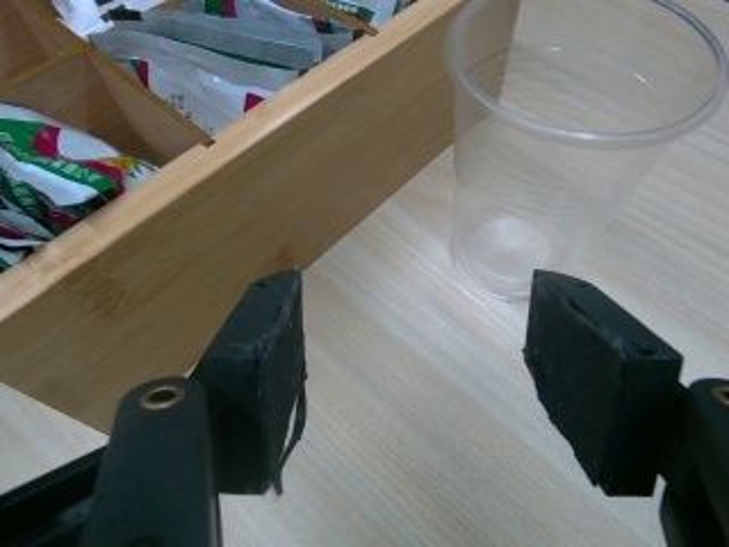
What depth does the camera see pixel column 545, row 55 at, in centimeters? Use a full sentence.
The photo places pixel column 545, row 55 at a depth of 16.6 cm.
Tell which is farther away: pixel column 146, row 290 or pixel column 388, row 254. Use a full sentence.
Measured from the camera, the farther of pixel column 146, row 290 and pixel column 388, row 254 is pixel column 388, row 254.
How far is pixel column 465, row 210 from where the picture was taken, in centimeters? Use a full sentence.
In camera coordinates, pixel column 465, row 210 has a depth of 16.9 cm.
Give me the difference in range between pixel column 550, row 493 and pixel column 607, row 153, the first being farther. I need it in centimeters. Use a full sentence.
Seen from the camera, pixel column 550, row 493 lies further off than pixel column 607, row 153 by about 4.3 cm.
